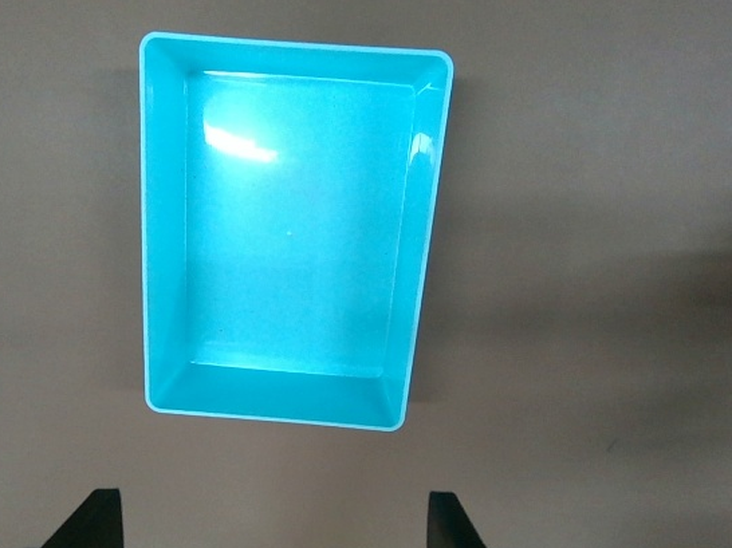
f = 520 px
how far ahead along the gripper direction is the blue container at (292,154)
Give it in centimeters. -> Roughly 36.5 cm.
